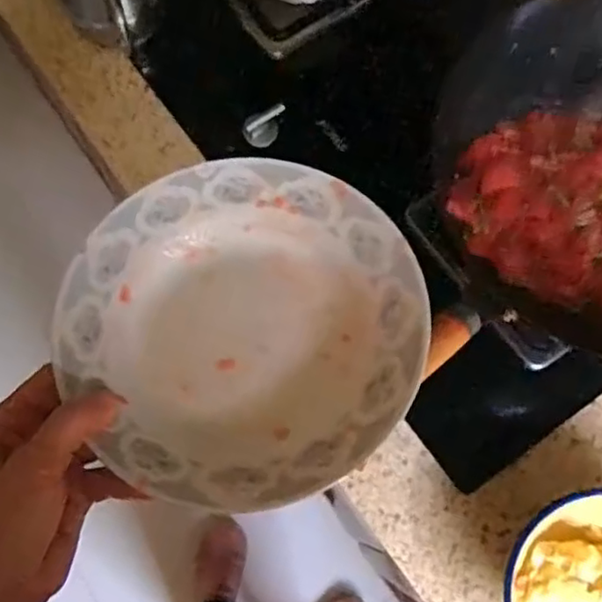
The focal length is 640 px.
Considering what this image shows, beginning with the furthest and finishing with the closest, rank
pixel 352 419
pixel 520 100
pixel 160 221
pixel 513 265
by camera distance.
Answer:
pixel 520 100 > pixel 513 265 > pixel 160 221 > pixel 352 419

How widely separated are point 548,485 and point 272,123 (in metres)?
0.430

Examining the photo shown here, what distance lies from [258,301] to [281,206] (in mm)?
57

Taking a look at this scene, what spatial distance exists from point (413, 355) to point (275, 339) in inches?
3.08

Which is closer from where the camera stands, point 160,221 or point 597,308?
point 160,221

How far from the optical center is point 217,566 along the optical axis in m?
1.173

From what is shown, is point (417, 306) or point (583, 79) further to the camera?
point (583, 79)

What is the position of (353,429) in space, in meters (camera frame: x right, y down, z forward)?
(0.025, 0.064, 0.320)

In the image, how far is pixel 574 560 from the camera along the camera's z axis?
0.537 meters

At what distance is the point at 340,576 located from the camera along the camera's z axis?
1.233 meters

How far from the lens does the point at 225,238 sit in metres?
0.382

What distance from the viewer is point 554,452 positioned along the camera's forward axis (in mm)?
615

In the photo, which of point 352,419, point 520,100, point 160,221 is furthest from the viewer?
point 520,100

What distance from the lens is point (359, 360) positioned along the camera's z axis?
13.76 inches

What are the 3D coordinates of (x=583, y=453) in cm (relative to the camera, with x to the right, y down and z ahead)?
(25.7, 14.3, 61.7)

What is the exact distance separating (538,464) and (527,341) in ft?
0.373

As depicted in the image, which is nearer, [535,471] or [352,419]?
[352,419]

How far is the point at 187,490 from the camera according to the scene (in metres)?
0.310

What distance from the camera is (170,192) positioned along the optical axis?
1.233 feet

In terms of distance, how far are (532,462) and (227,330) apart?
0.375 meters

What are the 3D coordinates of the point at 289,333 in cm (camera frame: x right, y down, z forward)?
(-0.8, 1.9, 36.6)

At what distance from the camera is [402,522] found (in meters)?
0.586

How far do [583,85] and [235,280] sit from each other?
407 mm
